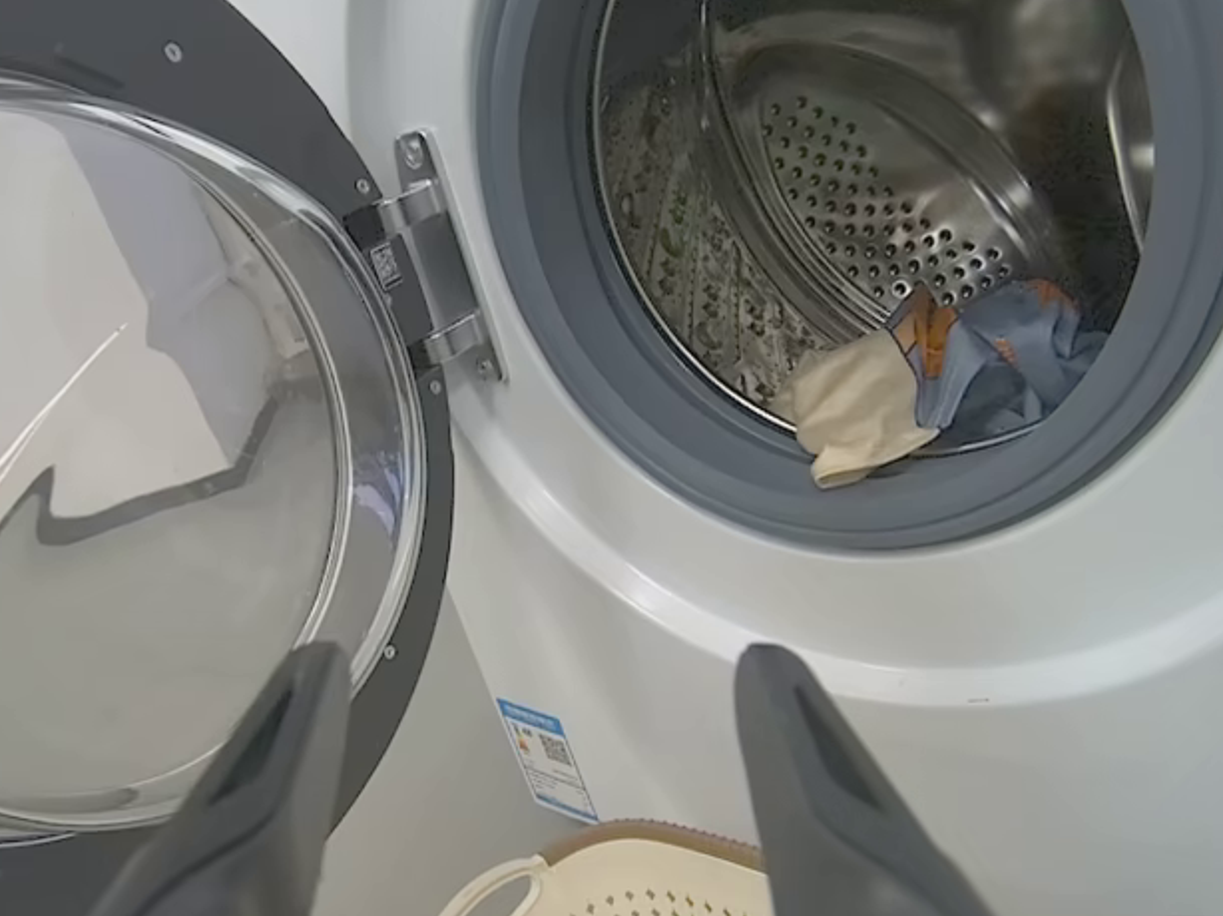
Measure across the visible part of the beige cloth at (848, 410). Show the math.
True size ≈ 6.5 cm
Endpoints: (797, 436), (915, 377)
Apparent size = √((915 - 797)² + (436 - 377)²) = 132 px
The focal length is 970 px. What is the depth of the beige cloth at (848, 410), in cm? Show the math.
Depth = focal length · true size / apparent size = 970 · 6.5 / 132 = 47.8 cm
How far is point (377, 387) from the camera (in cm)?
48.4
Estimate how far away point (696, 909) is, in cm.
54.2
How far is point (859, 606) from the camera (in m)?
0.46
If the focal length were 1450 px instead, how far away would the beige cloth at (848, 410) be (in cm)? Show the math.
Depth = focal length · true size / apparent size = 1450 · 6.5 / 132 = 71.4 cm
